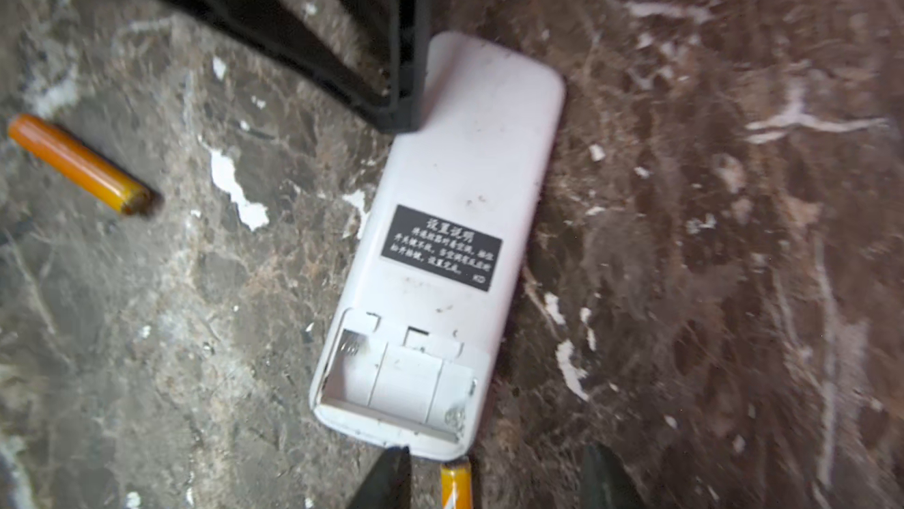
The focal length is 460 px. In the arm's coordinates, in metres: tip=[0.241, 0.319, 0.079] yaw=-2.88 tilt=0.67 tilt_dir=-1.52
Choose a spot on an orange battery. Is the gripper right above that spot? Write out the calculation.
Orange battery: pixel (39, 136)
Going straight down, the gripper lands at: (457, 409)
Gap right in the picture ~ -0.134 m
Gap up in the picture ~ 0.082 m
Picture right, in the arm's axes = (cos(yaw), sin(yaw)) = (cos(-2.88), sin(-2.88)) = (-0.966, -0.259)
Picture up, in the arm's axes = (-sin(yaw), cos(yaw)) = (0.259, -0.966)
Move = gap right * picture right + gap up * picture up = -0.134 * (-0.966, -0.259) + 0.082 * (0.259, -0.966) = (0.151, -0.045) m
Goal = tip + move = (0.241, 0.319) + (0.151, -0.045) = (0.392, 0.274) m
Distance to move = sqrt(0.151**2 + (-0.045)**2) = 0.158 m
Lined up (within 0.02 m)? 0.158 >= 0.02, so no
